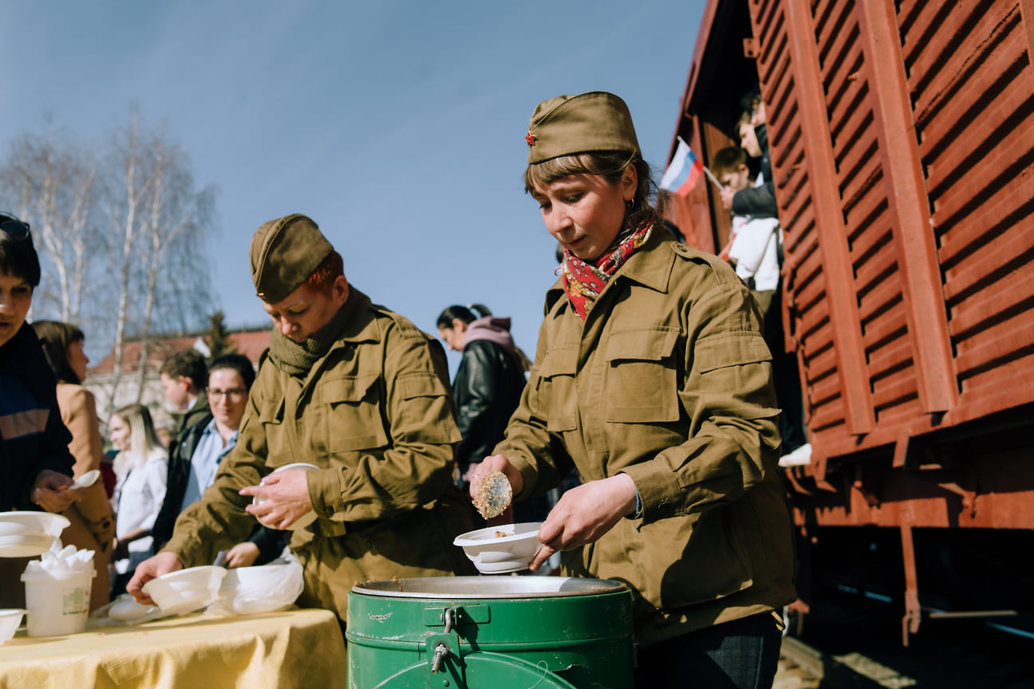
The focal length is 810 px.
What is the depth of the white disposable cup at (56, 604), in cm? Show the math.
Edges: (25, 604), (89, 604)
Real size ≈ 19.5 cm
Apparent size = 89 - 25 = 64 px
Distance from the camera = focal length · real size / apparent size = 810 · 19.5 / 64 = 246.8 cm
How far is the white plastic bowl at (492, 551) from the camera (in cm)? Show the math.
Edges: (453, 542), (538, 529)
Real size ≈ 18.9 cm
Apparent size = √((538 - 453)² + (542 - 529)²) = 86 px
Distance from the camera = focal length · real size / apparent size = 810 · 18.9 / 86 = 178.0 cm
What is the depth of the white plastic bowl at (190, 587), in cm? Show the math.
Edges: (150, 597), (227, 571)
Real size ≈ 25.9 cm
Apparent size = √((227 - 150)² + (597 - 571)²) = 81 px
Distance from the camera = focal length · real size / apparent size = 810 · 25.9 / 81 = 259.0 cm
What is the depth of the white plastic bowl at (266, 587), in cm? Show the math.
Edges: (218, 593), (304, 583)
Real size ≈ 28.5 cm
Apparent size = √((304 - 218)² + (593 - 583)²) = 87 px
Distance from the camera = focal length · real size / apparent size = 810 · 28.5 / 87 = 265.3 cm
